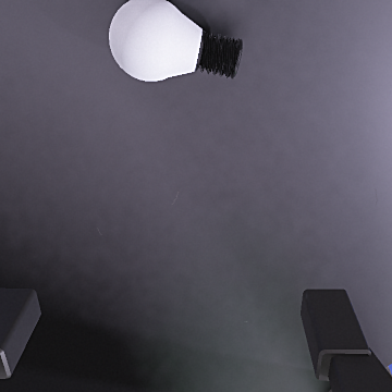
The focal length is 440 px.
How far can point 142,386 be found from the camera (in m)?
0.519

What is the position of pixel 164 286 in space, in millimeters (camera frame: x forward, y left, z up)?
(429, 30, -88)

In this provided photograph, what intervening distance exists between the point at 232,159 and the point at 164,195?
6.5cm

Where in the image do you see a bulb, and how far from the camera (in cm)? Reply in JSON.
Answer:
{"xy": [168, 43], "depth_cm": 25.6}

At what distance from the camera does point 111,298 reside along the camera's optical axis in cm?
43.9

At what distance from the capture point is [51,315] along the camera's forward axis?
45.3cm

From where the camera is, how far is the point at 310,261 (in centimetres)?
40.9

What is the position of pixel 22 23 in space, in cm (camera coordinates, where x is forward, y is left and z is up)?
(29.5, 11.5, 11.4)

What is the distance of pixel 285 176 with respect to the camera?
0.358 m

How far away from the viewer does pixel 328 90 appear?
0.318 m

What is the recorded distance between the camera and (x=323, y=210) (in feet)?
1.236

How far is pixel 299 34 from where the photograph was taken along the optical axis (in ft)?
0.972

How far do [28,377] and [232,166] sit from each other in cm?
35.6
